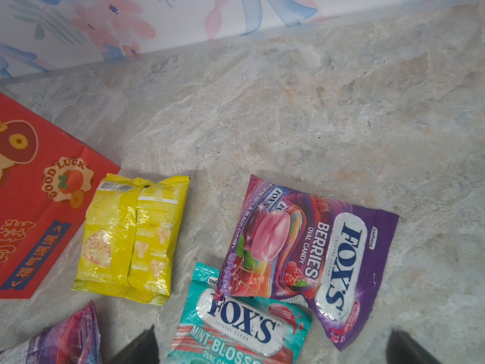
(1) If the arm picks up the green packet at column 239, row 341 and sets it down on the yellow packet at column 134, row 212, is its sideways motion in the image rightward?
Solution: No.
(2) Keeping the yellow packet at column 134, row 212 visible while masking the green packet at column 239, row 341, from which side of the image should a card slide in: left or right?
Solution: Right.
